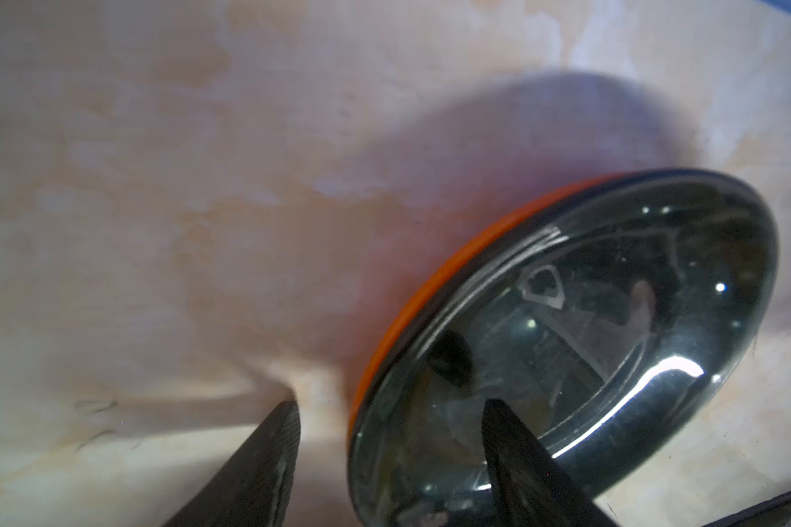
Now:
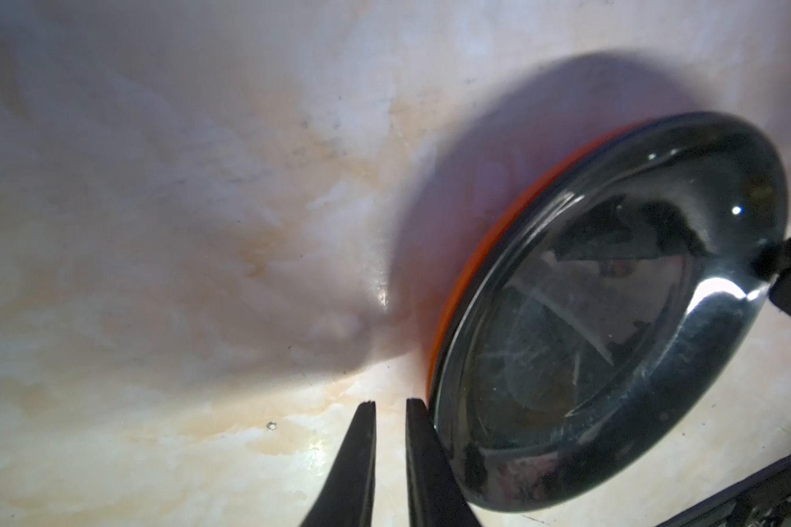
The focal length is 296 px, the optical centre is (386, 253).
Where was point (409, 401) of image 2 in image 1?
moved
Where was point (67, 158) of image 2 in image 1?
[565, 100]
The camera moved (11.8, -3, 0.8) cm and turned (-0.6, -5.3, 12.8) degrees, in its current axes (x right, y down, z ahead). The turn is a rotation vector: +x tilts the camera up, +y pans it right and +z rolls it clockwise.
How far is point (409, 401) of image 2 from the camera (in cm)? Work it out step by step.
In image 1: it moved, so can't triangulate
Estimated depth ≈ 9.0 cm
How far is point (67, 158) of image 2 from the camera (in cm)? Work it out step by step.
In image 1: (565, 100)
Lens distortion: small, but non-square pixels can throw off triangulation
Estimated depth ≈ 6.7 cm
